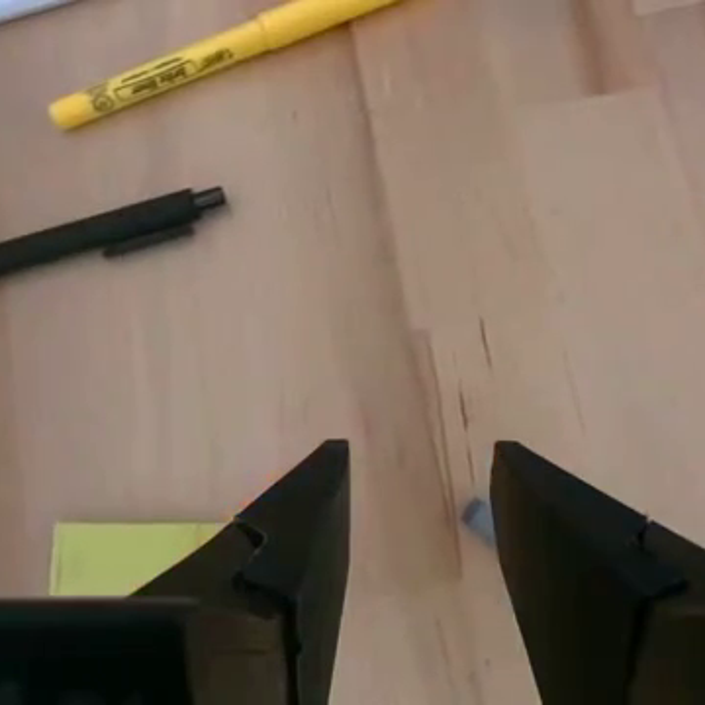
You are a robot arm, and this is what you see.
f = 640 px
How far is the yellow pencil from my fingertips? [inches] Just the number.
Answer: 6.5
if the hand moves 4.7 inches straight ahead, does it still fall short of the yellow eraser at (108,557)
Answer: No.
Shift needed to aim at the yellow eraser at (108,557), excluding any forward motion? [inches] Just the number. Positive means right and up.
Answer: -3.3, -2.3
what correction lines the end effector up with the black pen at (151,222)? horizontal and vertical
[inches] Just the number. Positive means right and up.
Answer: -3.1, 1.0
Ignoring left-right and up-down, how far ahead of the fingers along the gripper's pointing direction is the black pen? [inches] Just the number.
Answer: 4.1
